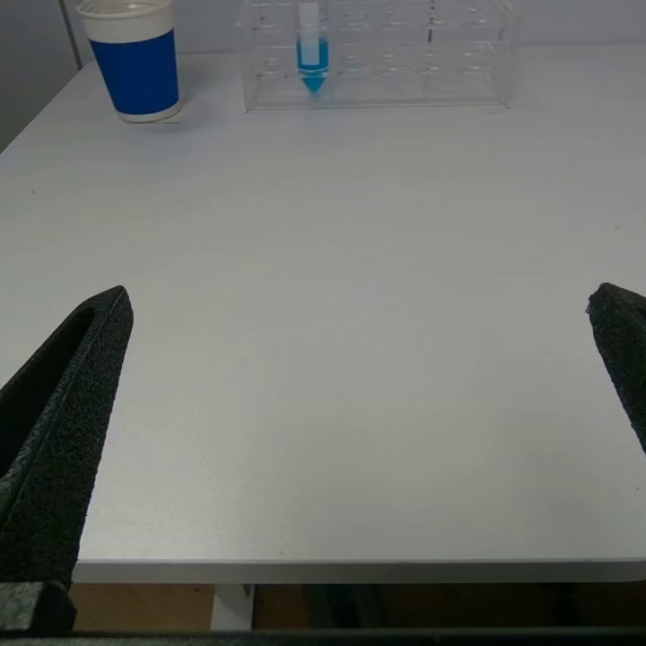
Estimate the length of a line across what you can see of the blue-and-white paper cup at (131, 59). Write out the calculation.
Physical size: about 6.7 cm
Edge pixels: (97, 62), (175, 56)
Size in the image = sqrt((175 - 97)^2 + (62 - 56)^2) = 78 px
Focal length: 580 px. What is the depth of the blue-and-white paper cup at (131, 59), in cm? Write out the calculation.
Distance from the camera = focal length * physical size / size in the image = 580 * 6.7 / 78 = 49.8 cm
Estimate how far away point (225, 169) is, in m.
0.458
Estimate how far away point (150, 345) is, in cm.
31.0
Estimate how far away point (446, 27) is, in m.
0.644
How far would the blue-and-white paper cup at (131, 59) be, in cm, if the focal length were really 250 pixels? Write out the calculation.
Distance from the camera = focal length * physical size / size in the image = 250 * 6.7 / 78 = 21.5 cm
